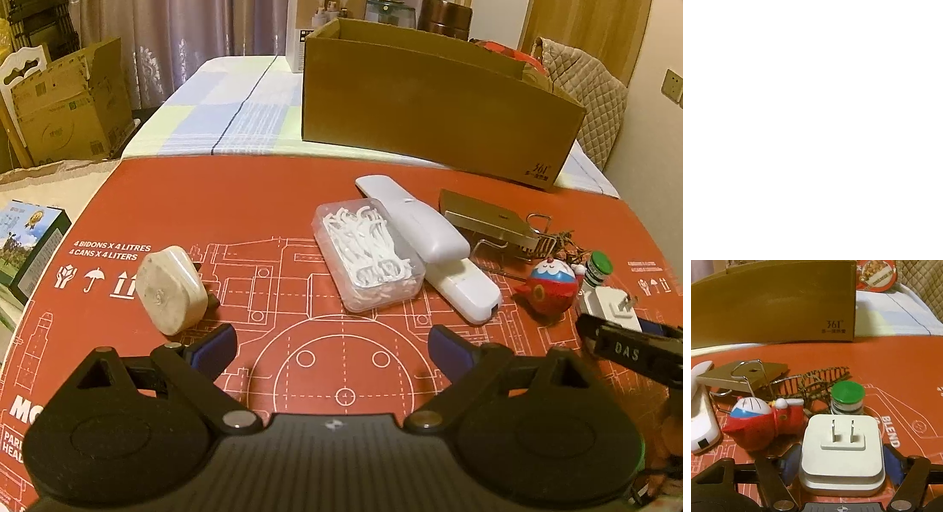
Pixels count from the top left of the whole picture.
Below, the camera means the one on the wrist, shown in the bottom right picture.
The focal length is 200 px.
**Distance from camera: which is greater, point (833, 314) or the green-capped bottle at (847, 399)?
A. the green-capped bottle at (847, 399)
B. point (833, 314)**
B

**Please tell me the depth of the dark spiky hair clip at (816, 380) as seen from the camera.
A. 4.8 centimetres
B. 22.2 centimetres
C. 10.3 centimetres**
B

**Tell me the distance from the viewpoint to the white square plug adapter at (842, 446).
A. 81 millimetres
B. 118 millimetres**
B

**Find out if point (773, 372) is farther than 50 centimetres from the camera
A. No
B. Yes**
A

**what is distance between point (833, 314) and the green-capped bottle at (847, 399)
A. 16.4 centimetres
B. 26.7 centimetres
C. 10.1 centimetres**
A

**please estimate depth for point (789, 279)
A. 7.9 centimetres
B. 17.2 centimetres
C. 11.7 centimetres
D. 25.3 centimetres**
D

